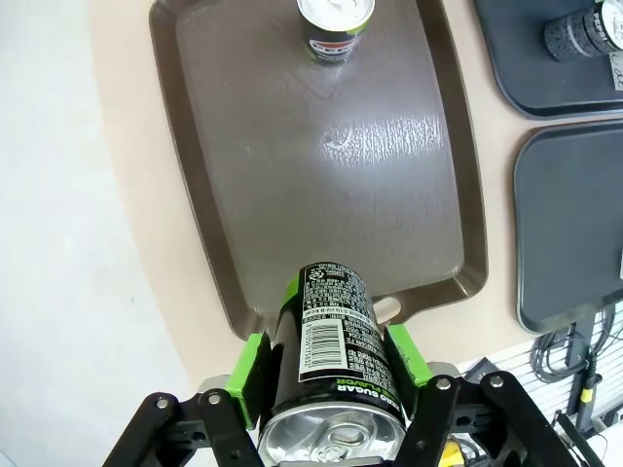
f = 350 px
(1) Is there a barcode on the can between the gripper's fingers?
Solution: Yes, there is a barcode on the side of the can.
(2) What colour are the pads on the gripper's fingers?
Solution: Bright green
(3) In this picture, how far from the camera is pixel (300, 375)? I need it in cm.
Solution: 10.8 centimetres
(4) The held drink can @ (336, 326) and pixel (165, 66): which of them is farther from the lens?
Solution: Pixel (165, 66)
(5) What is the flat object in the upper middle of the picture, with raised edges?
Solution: A tray
(6) Pixel (300, 375) from the held drink can @ (336, 326), distance? I need it in cm.
Solution: 2.8 centimetres
